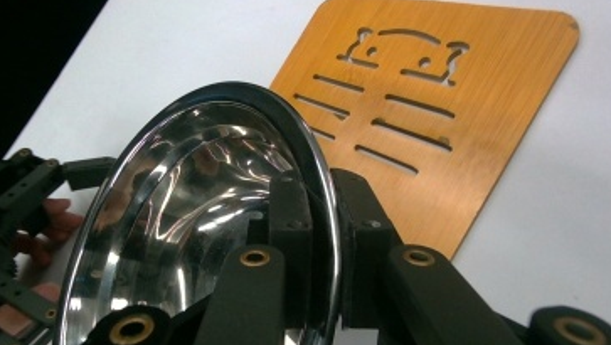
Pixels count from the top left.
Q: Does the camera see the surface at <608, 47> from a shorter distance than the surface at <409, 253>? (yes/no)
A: No
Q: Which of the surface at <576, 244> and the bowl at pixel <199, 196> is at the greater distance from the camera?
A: The bowl at pixel <199, 196>
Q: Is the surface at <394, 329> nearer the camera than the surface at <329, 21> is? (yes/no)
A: Yes
